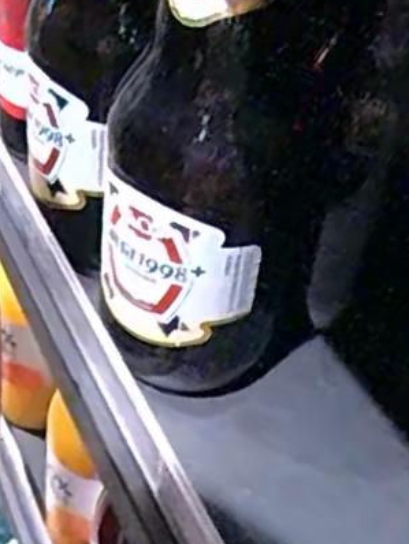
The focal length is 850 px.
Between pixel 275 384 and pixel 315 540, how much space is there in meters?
0.091

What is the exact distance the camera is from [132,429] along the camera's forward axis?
41.2cm

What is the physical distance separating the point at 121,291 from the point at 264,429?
0.101 m

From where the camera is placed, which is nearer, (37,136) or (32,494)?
(37,136)

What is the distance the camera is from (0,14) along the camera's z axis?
510 mm

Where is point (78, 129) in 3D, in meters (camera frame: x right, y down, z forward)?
(-0.065, -0.073, 0.431)

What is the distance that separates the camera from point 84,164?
44.7 centimetres

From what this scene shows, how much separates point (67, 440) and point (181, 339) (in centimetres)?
25.9

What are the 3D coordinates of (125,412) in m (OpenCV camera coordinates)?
(-0.038, 0.066, 0.415)

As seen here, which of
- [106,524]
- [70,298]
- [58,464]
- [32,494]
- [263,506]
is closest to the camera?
[263,506]

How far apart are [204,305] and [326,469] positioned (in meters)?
0.102

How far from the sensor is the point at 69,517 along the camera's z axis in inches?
26.93

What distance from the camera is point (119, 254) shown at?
1.291 feet

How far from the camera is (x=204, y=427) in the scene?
0.434 meters

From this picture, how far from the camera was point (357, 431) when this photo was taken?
0.441 meters

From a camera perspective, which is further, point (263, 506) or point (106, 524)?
point (106, 524)

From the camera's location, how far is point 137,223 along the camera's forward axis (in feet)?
1.221

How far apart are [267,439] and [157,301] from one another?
94mm

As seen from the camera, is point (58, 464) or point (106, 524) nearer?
point (106, 524)

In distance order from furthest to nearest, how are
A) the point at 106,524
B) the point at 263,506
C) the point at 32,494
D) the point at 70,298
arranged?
the point at 32,494 → the point at 106,524 → the point at 70,298 → the point at 263,506

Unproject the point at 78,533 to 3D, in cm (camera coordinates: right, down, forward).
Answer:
(-9.9, 20.3, 68.8)

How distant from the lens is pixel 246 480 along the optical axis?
16.21 inches

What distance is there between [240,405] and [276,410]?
0.019 meters
